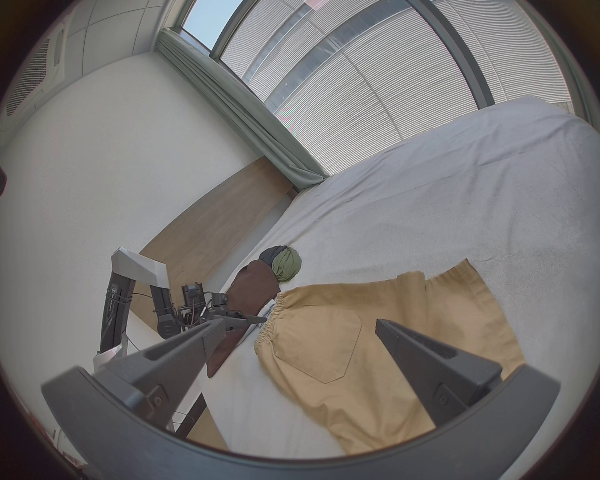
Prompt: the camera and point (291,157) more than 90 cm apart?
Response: Yes

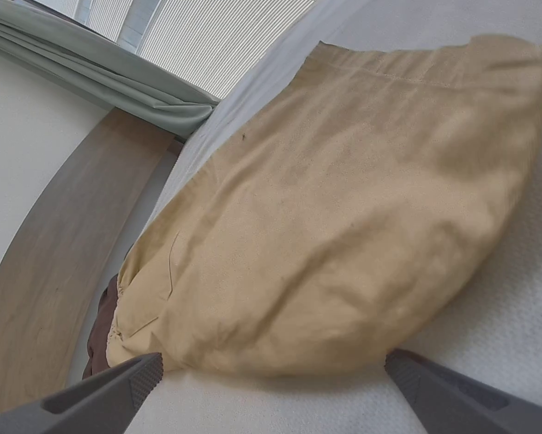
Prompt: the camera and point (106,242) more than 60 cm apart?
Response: Yes

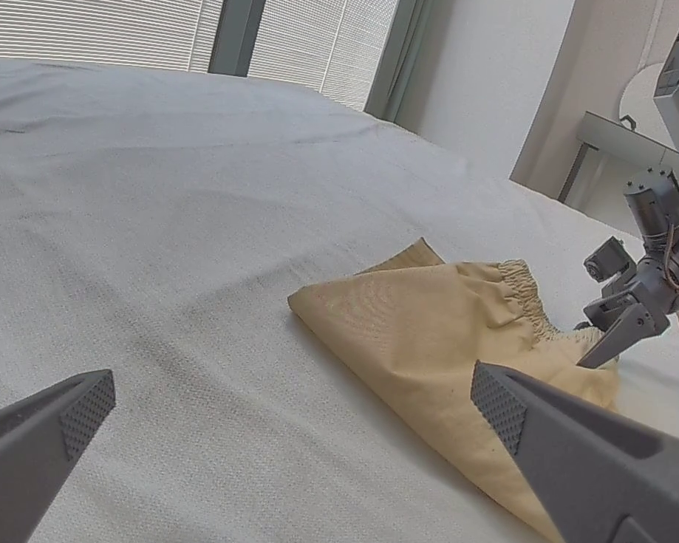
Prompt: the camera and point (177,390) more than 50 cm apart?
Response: No

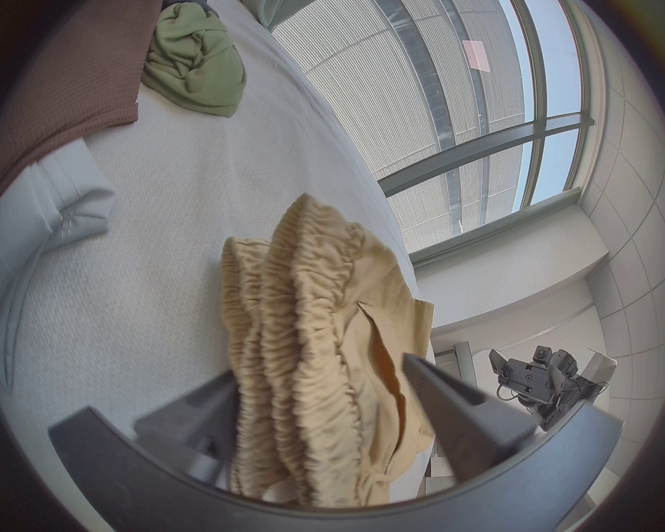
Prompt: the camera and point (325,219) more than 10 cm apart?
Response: No

